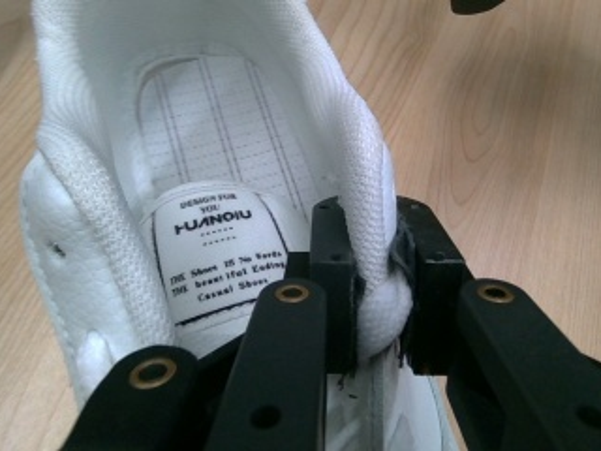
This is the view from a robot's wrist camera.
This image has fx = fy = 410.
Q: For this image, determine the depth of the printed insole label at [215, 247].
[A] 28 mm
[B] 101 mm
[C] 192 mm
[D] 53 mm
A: B
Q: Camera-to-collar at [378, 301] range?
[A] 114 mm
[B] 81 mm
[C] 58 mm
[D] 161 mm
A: B
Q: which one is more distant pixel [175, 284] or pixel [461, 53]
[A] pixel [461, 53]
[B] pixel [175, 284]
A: A
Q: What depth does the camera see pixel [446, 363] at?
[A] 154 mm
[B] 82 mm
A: B
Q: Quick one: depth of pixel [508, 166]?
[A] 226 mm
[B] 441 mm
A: A
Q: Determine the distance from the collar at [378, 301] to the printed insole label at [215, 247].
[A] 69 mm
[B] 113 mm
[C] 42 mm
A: C
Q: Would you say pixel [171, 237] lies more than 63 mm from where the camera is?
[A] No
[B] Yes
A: B
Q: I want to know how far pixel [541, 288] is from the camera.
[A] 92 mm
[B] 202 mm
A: B
